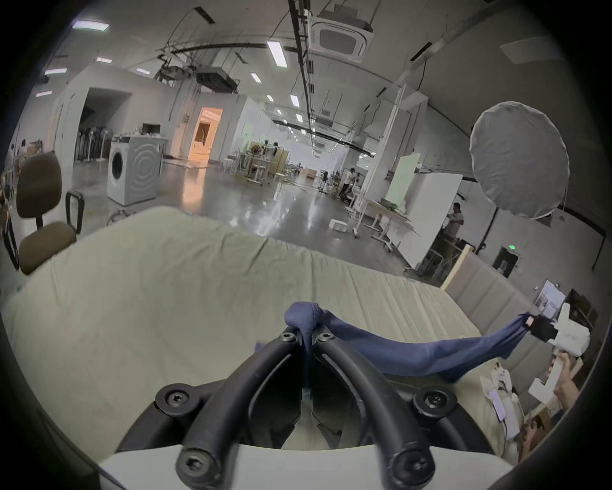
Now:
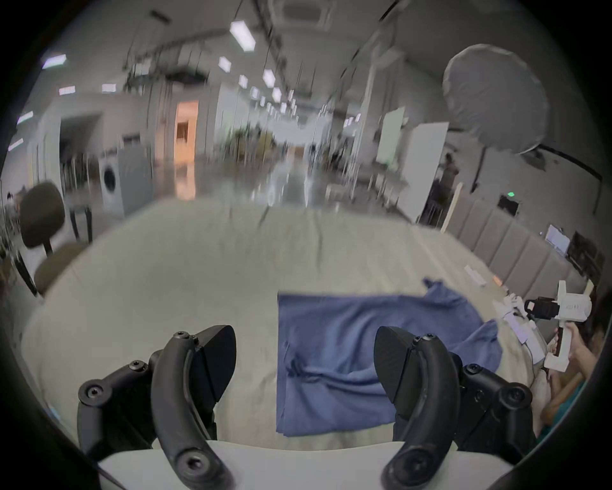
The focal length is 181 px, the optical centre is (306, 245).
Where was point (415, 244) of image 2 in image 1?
[413, 308]
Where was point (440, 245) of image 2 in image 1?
[437, 309]
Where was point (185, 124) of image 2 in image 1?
[206, 126]
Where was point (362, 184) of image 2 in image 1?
[367, 220]
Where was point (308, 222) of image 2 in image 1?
[304, 270]
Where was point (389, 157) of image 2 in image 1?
[398, 198]
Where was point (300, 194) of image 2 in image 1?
[304, 219]
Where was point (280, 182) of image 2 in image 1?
[286, 202]
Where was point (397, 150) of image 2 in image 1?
[407, 193]
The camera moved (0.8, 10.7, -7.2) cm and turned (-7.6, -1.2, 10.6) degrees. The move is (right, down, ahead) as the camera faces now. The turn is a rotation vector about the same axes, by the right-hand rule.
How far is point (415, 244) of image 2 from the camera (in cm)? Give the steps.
Same point in image 1: (413, 308)
Lens distortion: too large to triangulate
Depth ≈ 84.2 cm
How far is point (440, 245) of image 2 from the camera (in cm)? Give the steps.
Same point in image 1: (437, 309)
Lens distortion: too large to triangulate
Depth ≈ 90.9 cm
